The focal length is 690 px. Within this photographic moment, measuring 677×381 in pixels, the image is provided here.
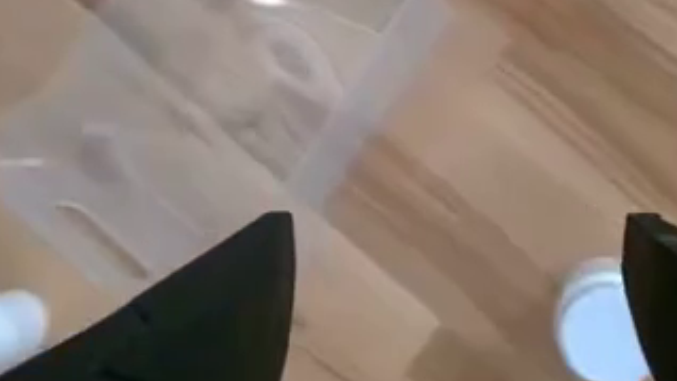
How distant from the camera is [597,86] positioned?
0.987 ft

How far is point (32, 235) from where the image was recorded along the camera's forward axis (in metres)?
0.411

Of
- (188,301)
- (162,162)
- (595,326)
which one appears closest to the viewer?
(188,301)

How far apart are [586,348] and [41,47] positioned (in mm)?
336

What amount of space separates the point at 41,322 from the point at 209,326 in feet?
1.224

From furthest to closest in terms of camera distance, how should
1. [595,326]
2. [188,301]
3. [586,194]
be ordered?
[586,194], [595,326], [188,301]

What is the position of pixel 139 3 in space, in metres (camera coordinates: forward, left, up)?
(0.381, 0.109, 0.104)

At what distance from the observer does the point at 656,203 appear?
0.295 metres

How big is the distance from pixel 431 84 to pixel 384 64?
1.01 inches

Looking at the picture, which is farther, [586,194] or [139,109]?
[139,109]

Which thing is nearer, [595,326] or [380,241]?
[595,326]

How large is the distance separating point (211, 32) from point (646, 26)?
21.8 cm

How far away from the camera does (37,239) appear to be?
1.345 feet

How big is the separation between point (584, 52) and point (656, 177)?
6.5 centimetres

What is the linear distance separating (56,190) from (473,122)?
0.239 m

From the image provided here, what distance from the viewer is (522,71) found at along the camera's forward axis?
1.025ft

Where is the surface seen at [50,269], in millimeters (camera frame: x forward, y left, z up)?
(407, 160, -43)

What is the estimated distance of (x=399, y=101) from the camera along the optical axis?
1.095 ft

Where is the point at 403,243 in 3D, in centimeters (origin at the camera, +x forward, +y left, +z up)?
(33.6, -3.2, -2.5)

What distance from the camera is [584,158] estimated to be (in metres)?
0.305

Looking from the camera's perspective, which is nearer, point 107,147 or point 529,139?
point 529,139

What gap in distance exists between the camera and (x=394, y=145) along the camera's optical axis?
33.5cm

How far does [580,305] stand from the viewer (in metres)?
0.245
